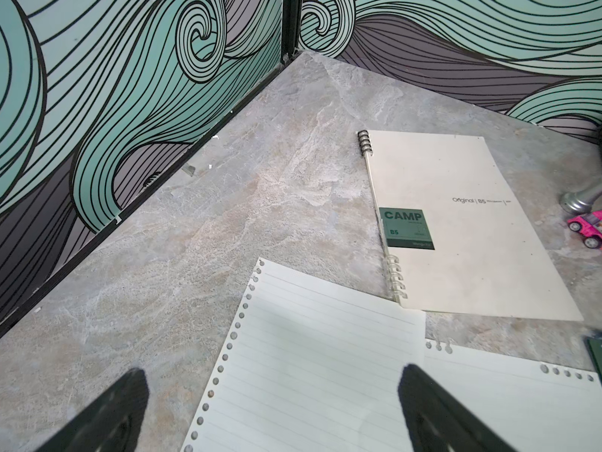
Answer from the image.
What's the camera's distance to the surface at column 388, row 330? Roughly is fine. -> Estimated at 256 millimetres.
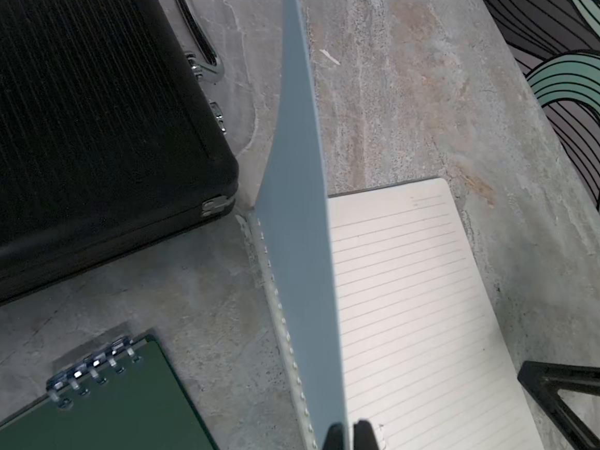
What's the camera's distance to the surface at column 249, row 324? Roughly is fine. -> Estimated at 243 millimetres.
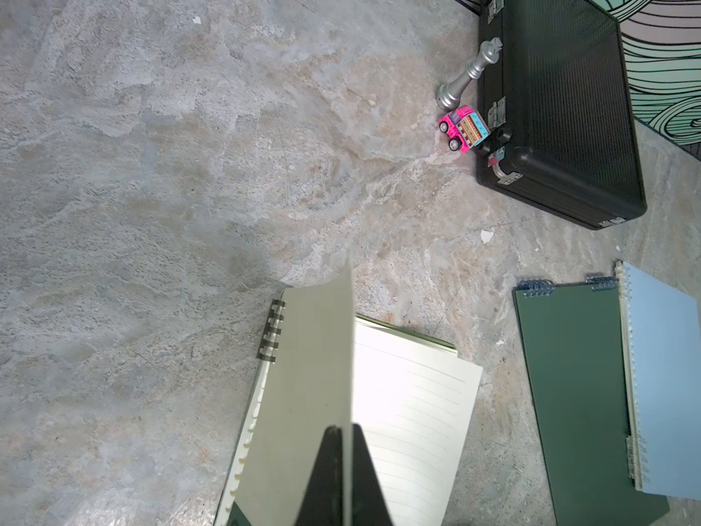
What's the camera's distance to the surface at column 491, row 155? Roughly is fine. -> Estimated at 331 millimetres.
